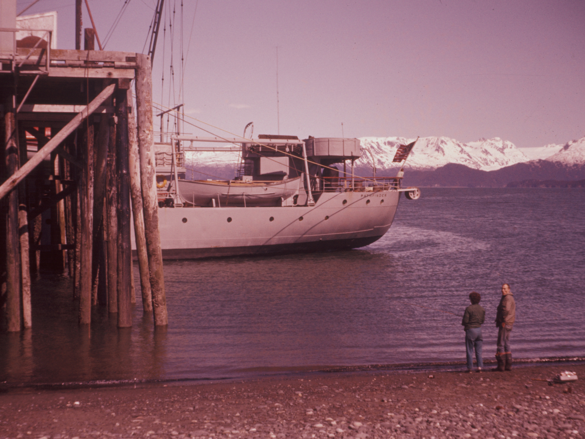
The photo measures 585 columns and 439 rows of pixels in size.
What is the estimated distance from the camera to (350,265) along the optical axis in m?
32.3

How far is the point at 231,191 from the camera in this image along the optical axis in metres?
32.3

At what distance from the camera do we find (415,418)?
27.5 feet

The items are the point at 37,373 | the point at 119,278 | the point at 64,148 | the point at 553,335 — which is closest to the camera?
the point at 37,373

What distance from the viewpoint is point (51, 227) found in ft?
76.8

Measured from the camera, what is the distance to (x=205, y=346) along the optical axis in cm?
1336

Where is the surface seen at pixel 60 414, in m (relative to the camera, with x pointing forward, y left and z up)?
(8.44, 3.90, -3.28)

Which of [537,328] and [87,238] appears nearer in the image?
[87,238]

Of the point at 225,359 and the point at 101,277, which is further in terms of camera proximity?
the point at 101,277

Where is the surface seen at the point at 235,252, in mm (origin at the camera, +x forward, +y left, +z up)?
(32828, 3726, -2167)

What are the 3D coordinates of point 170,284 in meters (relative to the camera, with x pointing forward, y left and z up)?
(23.61, 5.71, -3.06)

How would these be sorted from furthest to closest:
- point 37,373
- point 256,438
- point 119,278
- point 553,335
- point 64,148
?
point 64,148 → point 553,335 → point 119,278 → point 37,373 → point 256,438

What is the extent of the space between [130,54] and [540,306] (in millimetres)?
17552

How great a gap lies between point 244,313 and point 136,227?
5885 mm

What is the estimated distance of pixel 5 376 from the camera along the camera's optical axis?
10.6 meters

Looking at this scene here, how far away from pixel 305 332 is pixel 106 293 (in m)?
6.42

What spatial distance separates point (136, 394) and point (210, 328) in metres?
5.94

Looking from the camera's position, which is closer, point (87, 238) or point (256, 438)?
point (256, 438)

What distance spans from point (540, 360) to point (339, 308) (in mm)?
8259

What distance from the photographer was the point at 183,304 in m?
19.2

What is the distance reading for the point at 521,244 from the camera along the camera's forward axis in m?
48.5

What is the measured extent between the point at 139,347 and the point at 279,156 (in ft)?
80.4

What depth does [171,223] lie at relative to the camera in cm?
3025
